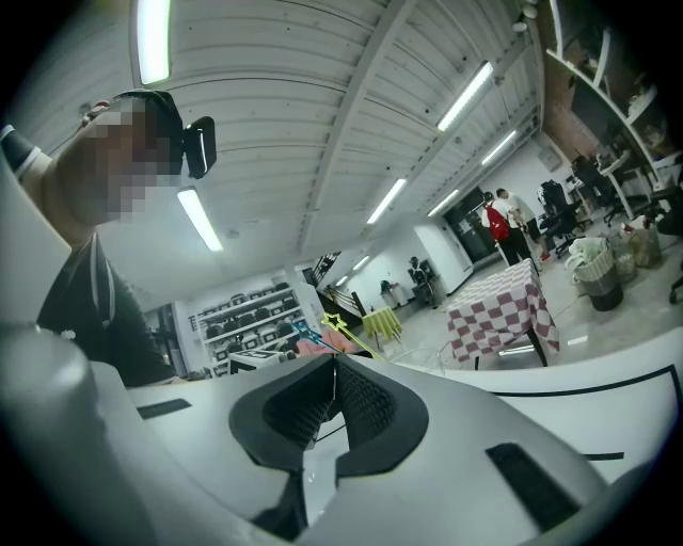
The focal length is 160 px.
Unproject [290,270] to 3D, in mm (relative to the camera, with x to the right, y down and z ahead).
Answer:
(-1198, -81, 3918)

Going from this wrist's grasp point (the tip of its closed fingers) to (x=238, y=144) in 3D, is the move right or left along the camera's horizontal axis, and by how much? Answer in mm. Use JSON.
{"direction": "left", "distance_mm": 1085}

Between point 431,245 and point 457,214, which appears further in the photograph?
point 457,214

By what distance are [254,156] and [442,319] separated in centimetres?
411.1

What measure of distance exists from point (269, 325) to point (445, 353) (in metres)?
2.981

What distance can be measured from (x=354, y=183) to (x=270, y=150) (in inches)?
65.16

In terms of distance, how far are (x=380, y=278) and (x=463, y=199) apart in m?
4.308

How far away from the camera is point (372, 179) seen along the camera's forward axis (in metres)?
2.845

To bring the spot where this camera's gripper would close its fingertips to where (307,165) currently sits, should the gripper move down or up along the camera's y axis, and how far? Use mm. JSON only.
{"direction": "up", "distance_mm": 1579}

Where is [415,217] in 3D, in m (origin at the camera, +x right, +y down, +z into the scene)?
(2.462, -1.819, 4.730)

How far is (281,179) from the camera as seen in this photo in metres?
2.039

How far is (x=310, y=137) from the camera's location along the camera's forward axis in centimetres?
161.1

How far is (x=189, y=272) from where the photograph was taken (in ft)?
8.815

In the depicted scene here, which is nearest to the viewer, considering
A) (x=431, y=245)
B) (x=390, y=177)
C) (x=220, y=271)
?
(x=390, y=177)

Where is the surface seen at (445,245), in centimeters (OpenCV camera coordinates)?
(353.2, -92.2, 473.6)

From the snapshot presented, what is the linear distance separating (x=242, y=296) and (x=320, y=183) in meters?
2.580

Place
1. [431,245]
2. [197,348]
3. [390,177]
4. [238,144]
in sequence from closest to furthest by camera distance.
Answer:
[238,144]
[390,177]
[431,245]
[197,348]

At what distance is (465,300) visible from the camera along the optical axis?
1.005 meters

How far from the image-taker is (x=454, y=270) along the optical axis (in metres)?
4.478

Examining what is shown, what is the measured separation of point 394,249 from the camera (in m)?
4.934

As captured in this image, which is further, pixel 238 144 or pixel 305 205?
pixel 305 205

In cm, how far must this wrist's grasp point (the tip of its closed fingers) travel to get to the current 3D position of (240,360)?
16.3

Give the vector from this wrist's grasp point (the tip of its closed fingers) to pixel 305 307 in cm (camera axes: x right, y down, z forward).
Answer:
(-74.0, 71.6, 343.6)

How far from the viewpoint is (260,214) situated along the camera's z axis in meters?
2.470

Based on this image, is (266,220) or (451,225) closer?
(266,220)

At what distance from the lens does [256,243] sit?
3.092 meters

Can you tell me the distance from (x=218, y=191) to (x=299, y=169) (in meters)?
1.140
